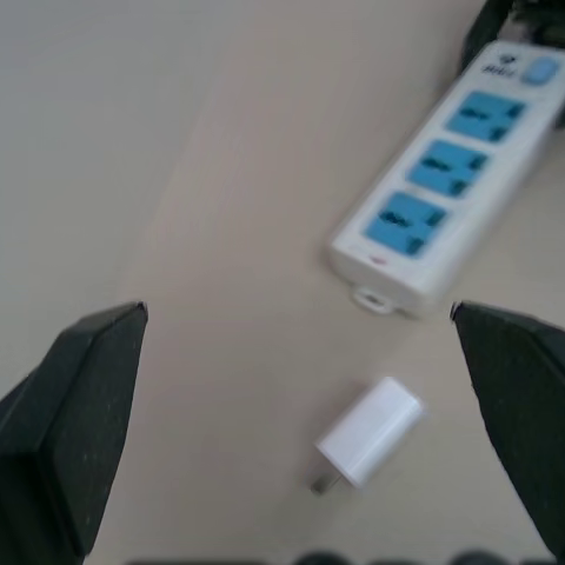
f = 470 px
Between the charger seen at x=369, y=433 and the strip seen at x=447, y=165, the one more in the foreground is the charger.
The charger seen at x=369, y=433 lies at a distance from the strip seen at x=447, y=165 of about 15 cm.
